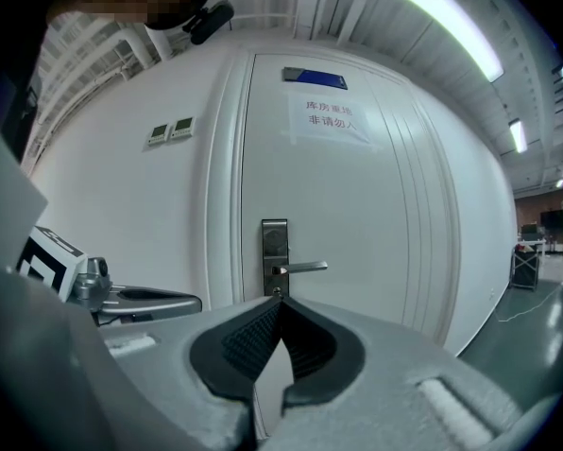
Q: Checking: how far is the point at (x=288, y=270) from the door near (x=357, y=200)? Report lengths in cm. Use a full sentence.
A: A string stretched from the point at (x=288, y=270) to the door near (x=357, y=200) would measure 29.6 centimeters.
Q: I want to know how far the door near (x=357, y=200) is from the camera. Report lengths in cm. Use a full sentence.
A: Measured from the camera, the door near (x=357, y=200) is 40.7 centimeters away.
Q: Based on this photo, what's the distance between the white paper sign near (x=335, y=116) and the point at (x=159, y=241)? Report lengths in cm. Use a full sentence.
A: The estimated distance from the point at (x=159, y=241) to the white paper sign near (x=335, y=116) is 72.9 centimeters.
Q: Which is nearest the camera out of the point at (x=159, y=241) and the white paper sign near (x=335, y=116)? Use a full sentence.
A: Of the point at (x=159, y=241) and the white paper sign near (x=335, y=116), the lower depth value goes to the point at (x=159, y=241).
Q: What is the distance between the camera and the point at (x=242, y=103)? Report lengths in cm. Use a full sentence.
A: As far as I can tell, the point at (x=242, y=103) is 40.7 centimeters from the camera.
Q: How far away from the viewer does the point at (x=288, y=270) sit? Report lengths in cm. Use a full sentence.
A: The point at (x=288, y=270) sits 31.6 centimeters from the camera.
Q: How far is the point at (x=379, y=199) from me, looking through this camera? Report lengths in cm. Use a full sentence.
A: Measured from the camera, the point at (x=379, y=199) is 41.1 centimeters away.
